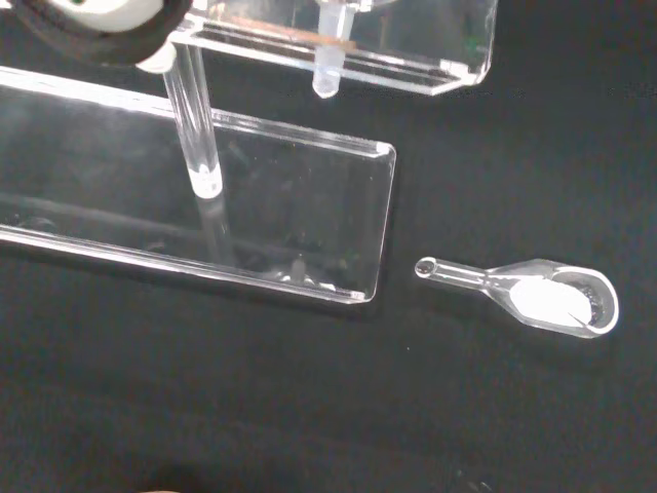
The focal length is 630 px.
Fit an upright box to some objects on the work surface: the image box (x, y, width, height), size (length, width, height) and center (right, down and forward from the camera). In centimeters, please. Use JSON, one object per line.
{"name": "glass weighing funnel", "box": [415, 257, 204, 82], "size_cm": [10.5, 3.3, 1.7], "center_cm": [10.0, 2.4, 33.4]}

